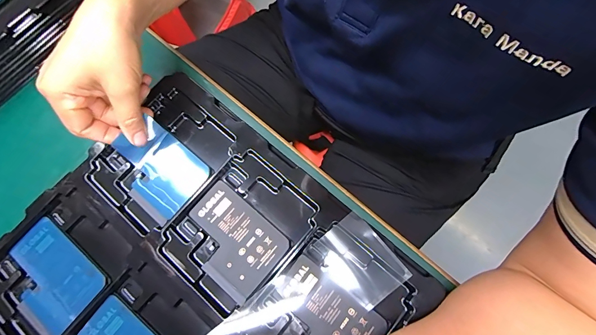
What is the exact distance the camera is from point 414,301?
261mm

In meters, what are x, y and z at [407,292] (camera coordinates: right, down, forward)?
(0.090, 0.103, 0.275)

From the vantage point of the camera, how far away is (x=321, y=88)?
38.6 centimetres

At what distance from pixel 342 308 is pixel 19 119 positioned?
391 mm

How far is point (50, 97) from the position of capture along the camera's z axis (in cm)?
25.5

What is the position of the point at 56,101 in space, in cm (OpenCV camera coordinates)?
(-18.8, -5.1, 25.6)

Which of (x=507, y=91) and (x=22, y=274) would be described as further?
(x=22, y=274)

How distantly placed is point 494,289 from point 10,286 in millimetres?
394

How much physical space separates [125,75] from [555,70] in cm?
29.4

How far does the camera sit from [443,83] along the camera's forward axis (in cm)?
25.1

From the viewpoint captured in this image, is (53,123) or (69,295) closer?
(69,295)

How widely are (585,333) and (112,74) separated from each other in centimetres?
37.9

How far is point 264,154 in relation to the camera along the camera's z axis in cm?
30.4

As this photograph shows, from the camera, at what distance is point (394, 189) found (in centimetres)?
44.8

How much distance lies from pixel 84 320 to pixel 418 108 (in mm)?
334

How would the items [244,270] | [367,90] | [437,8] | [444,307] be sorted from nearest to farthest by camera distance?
1. [437,8]
2. [444,307]
3. [244,270]
4. [367,90]

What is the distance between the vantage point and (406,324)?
0.258 m

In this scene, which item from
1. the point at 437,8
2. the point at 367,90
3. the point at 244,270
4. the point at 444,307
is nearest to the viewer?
the point at 437,8

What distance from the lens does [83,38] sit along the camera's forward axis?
0.836ft

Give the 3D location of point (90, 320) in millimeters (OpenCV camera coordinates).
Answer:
(-172, 127, 274)

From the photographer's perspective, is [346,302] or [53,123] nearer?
[346,302]

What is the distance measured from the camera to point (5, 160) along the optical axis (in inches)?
13.52

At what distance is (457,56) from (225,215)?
219mm
